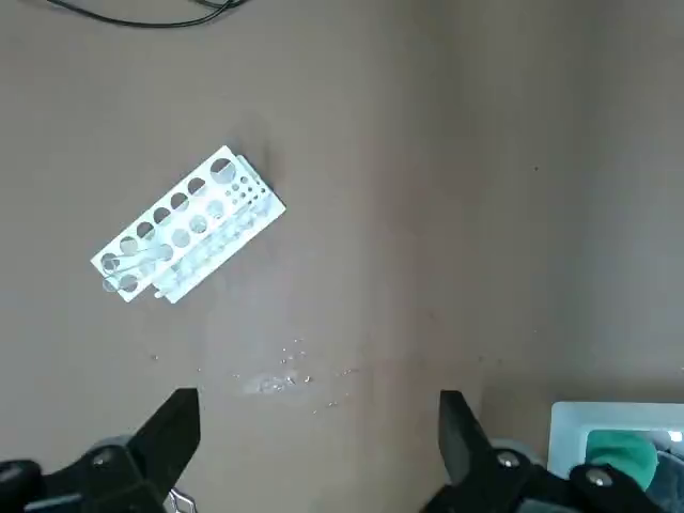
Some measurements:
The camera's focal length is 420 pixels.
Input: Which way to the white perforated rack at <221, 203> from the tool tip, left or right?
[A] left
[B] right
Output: A
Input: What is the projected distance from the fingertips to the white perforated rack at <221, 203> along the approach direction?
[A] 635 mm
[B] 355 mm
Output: B
